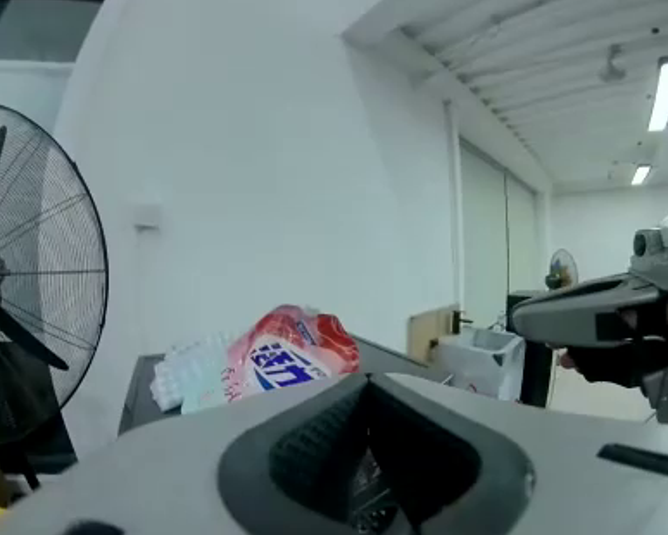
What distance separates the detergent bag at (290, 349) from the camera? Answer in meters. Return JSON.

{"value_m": 0.383}

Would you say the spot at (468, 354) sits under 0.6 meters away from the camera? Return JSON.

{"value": false}

